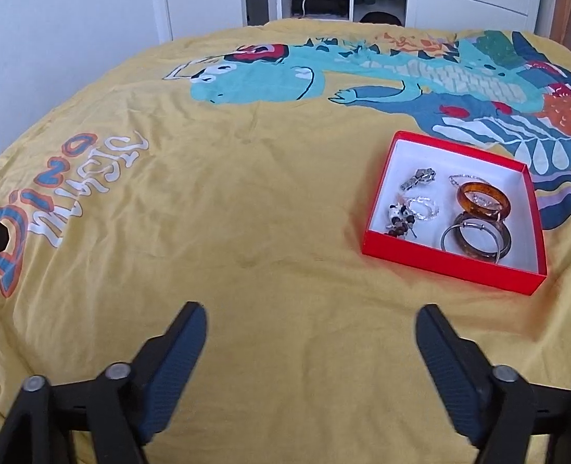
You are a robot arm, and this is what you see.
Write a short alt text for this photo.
An open gripper over a yellow patterned cloth with a red-rimmed box of jewellery on it.
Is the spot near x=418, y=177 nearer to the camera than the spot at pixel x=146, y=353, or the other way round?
spot at pixel x=146, y=353
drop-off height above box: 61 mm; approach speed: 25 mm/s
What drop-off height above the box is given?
The drop-off height above the box is 61 mm.
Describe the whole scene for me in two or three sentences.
A yellow cloth with colourful cartoon-style pictures and some lettering is spread out in front of an open gripper. On the right side of the cloth sits an open box with a red rim and a white inside, holding several bangles and other small pieces of jewellery. White furniture can be seen along the far edge.
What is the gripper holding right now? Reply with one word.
Nothing
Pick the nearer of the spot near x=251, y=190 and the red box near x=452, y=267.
red box
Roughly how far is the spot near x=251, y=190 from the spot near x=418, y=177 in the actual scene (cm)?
21.9
